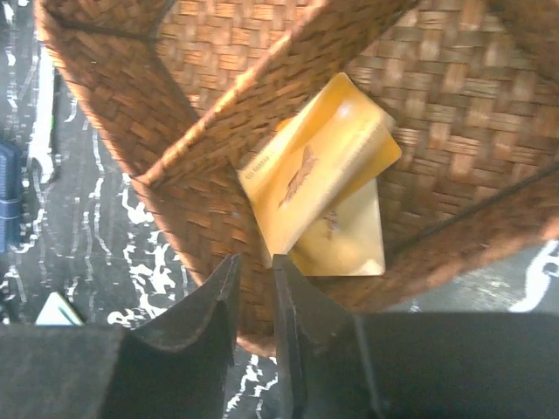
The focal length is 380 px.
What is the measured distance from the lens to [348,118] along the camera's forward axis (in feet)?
0.602

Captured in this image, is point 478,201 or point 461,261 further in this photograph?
point 478,201

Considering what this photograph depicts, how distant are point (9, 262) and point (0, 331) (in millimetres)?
432

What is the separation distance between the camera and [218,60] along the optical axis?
0.717ft

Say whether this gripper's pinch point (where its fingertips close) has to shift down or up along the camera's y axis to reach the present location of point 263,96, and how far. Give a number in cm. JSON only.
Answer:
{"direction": "up", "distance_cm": 6.7}

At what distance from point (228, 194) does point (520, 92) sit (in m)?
0.145

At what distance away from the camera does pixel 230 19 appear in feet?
0.688

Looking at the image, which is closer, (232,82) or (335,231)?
(335,231)

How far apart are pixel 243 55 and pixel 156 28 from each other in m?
0.062

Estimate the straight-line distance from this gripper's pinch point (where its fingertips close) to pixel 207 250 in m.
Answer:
0.036

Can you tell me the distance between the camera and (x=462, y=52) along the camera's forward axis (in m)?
0.169

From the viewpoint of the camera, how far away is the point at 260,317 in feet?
0.573

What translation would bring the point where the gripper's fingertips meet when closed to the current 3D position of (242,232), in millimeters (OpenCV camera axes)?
(-11, -8, 54)

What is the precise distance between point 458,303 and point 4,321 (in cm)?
46.3

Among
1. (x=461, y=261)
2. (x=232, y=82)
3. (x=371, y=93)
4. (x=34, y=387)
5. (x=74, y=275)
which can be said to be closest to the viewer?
(x=34, y=387)

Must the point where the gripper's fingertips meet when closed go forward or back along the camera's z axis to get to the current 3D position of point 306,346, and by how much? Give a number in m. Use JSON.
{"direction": "back", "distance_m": 0.076}

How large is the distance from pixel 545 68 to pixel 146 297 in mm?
285

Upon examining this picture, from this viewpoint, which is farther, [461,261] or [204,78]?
[204,78]

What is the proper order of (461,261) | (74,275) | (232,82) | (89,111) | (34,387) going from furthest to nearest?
(74,275) > (232,82) > (89,111) > (461,261) > (34,387)

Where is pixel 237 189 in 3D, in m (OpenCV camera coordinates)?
(-0.025, -0.012, 0.223)

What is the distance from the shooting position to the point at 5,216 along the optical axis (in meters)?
0.327

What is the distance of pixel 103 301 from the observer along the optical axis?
1.066 ft

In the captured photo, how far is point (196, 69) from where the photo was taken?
0.742 feet

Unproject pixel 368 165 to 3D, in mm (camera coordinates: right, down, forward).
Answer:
(42, -21, 182)

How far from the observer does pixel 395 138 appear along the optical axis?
189 millimetres

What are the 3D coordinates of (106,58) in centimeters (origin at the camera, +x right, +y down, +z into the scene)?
(-9.0, -7.8, 19.2)

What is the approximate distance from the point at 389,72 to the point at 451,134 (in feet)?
0.136
